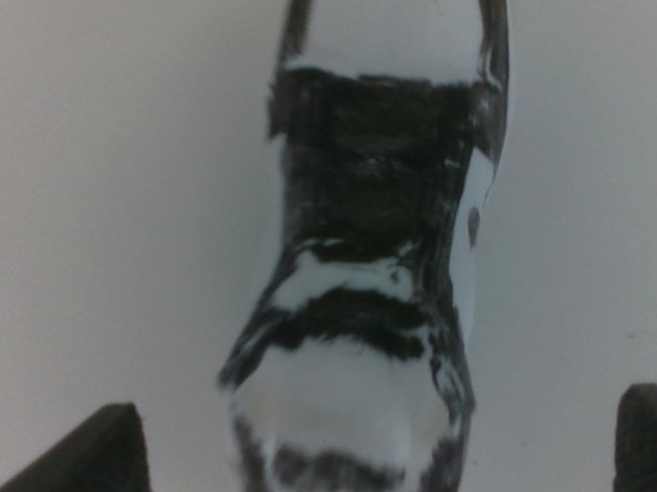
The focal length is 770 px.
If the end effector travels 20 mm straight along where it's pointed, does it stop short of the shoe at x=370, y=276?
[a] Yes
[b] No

[a] Yes

